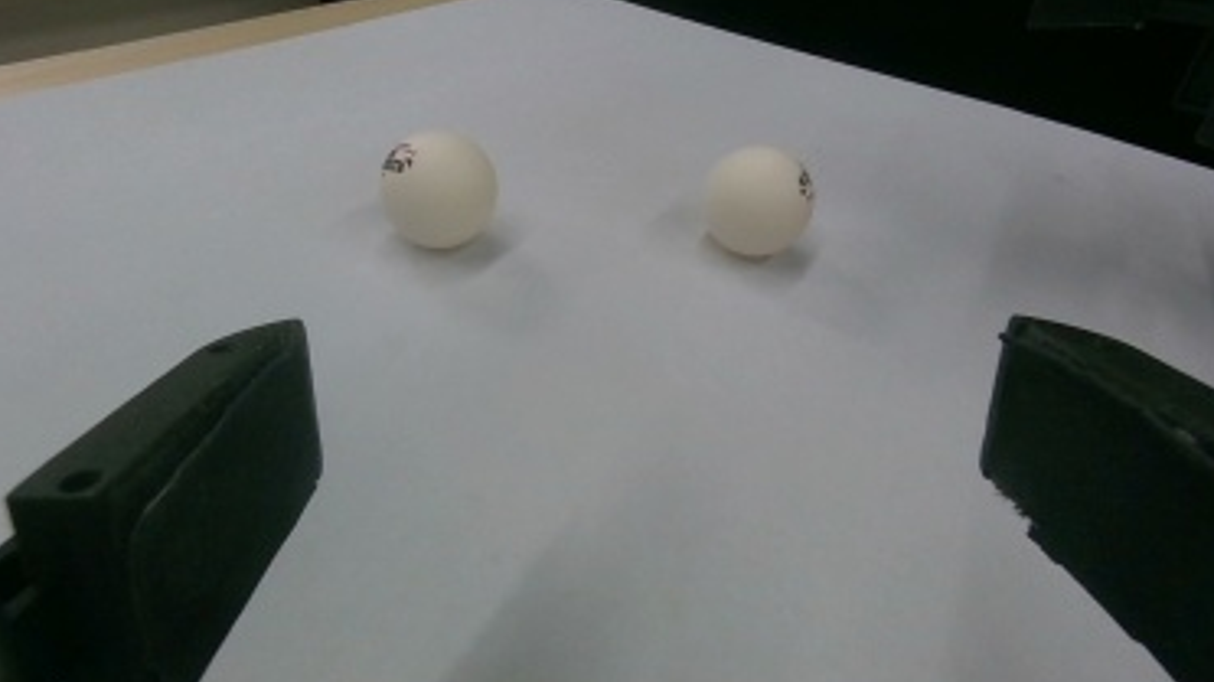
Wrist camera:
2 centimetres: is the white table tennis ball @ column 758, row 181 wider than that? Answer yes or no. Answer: yes
